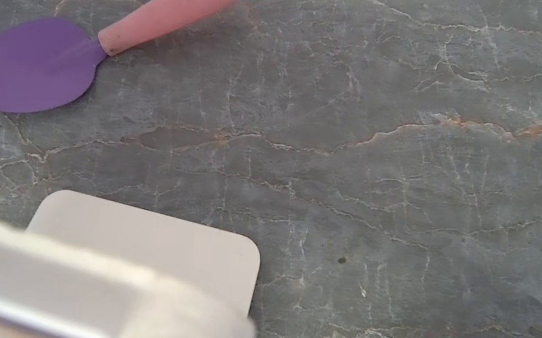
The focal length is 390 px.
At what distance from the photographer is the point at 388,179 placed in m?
0.267

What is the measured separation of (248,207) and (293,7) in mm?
150

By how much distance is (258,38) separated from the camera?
29.9 cm

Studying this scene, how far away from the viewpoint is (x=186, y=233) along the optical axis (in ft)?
0.824

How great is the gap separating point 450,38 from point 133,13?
23.0 cm

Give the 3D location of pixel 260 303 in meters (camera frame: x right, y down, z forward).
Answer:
(-0.007, 0.078, 0.240)

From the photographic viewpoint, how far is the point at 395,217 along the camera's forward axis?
26.0cm

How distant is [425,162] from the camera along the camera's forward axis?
0.272 m

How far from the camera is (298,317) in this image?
0.238m

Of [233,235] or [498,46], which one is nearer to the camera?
[233,235]

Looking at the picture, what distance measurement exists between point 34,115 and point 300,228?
0.667 ft

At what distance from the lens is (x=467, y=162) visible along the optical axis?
0.273 m

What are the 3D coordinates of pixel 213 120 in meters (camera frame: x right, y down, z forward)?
(-0.041, -0.032, 0.278)

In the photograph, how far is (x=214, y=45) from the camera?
296 mm

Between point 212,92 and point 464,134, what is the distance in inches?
7.01

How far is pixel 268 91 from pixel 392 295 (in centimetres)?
15.3

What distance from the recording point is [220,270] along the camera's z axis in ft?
0.802

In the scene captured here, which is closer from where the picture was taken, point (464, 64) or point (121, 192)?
point (121, 192)

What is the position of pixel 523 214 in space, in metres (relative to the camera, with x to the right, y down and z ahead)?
(0.164, 0.029, 0.262)

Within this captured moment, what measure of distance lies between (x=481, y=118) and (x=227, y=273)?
0.201m

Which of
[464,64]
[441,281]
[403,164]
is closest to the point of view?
[441,281]

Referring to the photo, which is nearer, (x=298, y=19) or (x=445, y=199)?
(x=445, y=199)

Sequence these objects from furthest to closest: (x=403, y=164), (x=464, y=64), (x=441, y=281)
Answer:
(x=464, y=64) > (x=403, y=164) > (x=441, y=281)
